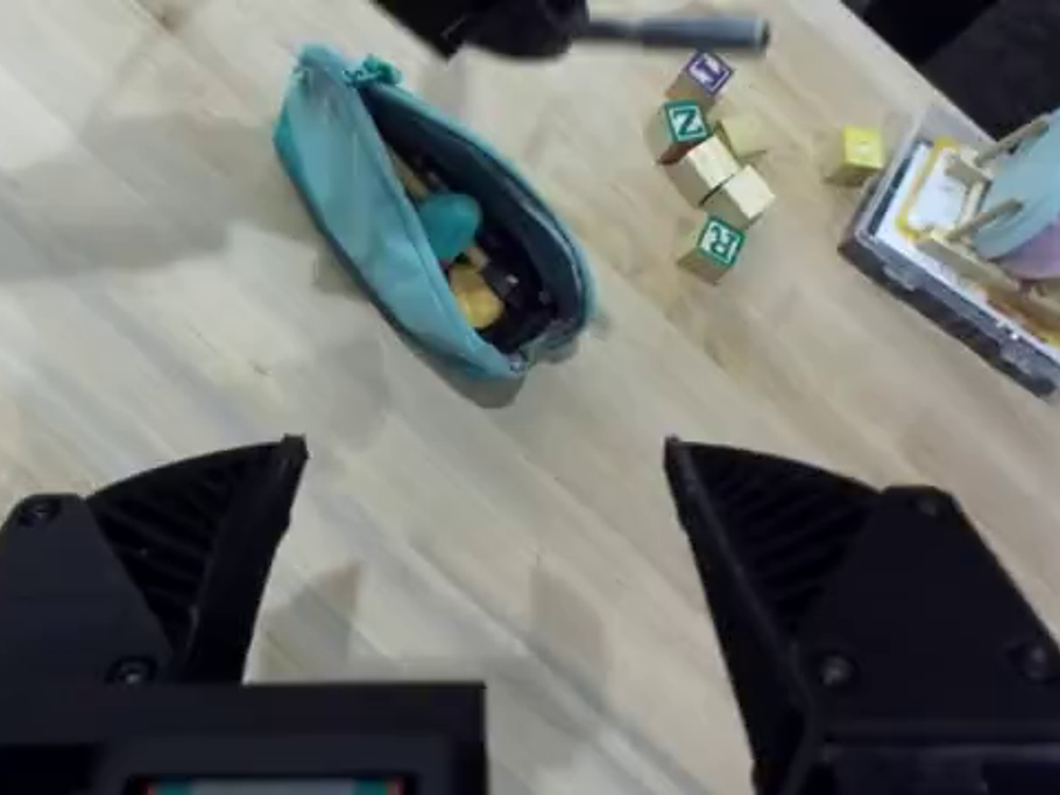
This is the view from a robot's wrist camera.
Tell me how wide the teal bag is. -> ~106 mm
What's your best estimate of how long the teal bag is? -> ~228 mm
Estimate the distance from the camera to the teal bag. -> ~436 mm
